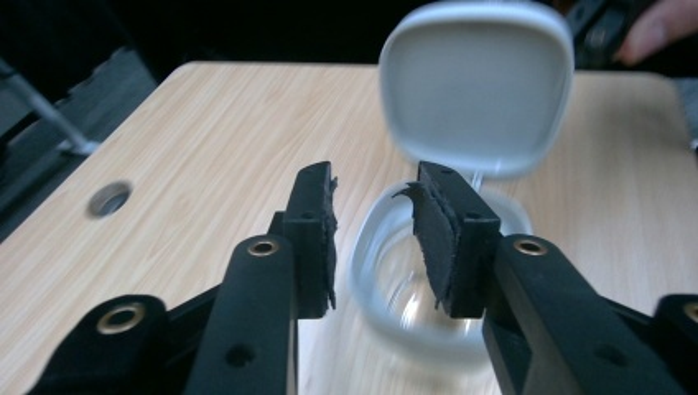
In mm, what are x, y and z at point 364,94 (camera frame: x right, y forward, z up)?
(19, 400, 115)

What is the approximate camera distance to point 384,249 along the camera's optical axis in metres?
0.274

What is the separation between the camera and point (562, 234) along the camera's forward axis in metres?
0.254

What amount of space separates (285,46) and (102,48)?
1.369m

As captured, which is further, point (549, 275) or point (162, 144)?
point (162, 144)

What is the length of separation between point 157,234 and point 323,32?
0.705 m

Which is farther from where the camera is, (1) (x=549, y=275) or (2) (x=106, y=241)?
(2) (x=106, y=241)

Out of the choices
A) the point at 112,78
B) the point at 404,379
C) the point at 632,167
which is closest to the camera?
the point at 404,379

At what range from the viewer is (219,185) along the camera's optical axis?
1.157ft

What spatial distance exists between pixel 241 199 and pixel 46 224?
0.702 feet

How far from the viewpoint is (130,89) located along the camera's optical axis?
1.695 meters

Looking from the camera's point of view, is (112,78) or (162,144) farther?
(112,78)

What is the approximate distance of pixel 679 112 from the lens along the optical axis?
0.302 m

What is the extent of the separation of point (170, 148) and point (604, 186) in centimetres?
42.5

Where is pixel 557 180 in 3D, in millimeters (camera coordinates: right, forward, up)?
(169, 285, 13)

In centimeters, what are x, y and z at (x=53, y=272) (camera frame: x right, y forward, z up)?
(-26.8, 32.2, -6.9)

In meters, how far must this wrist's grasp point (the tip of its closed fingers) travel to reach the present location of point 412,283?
0.153

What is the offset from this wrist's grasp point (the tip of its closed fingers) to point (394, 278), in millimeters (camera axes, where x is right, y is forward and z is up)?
(23, 144, -52)

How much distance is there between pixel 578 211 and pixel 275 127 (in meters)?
0.296

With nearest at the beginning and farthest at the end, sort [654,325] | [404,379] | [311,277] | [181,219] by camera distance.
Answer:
[654,325], [311,277], [404,379], [181,219]

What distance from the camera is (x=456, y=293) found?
85 millimetres

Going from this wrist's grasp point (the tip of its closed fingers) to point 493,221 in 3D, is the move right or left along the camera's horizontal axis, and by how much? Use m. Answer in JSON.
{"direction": "right", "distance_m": 0.022}

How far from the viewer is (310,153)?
35.6cm

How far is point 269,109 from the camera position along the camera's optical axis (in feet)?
1.368

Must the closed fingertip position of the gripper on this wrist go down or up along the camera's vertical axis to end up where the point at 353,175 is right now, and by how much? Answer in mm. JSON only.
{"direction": "up", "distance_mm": 26}

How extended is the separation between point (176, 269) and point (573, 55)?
31.2cm

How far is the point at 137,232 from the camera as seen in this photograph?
333 mm
